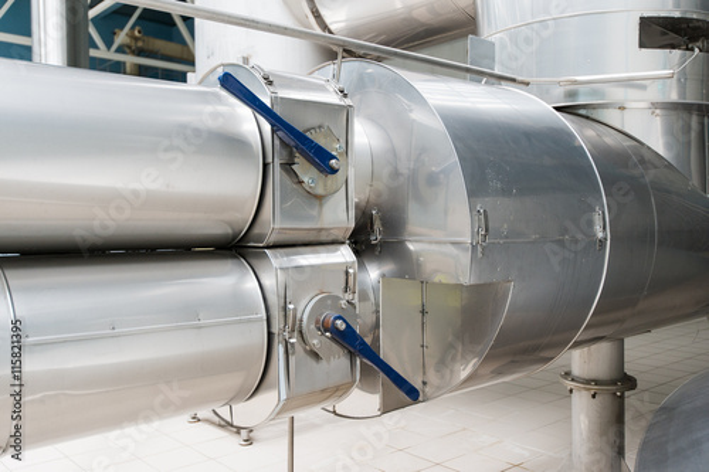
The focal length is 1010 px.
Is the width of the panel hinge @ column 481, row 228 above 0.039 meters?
nope
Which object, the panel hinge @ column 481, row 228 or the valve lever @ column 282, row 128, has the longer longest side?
Looks like the valve lever.
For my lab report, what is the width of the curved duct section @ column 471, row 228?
About 0.7 meters, judging by the image.
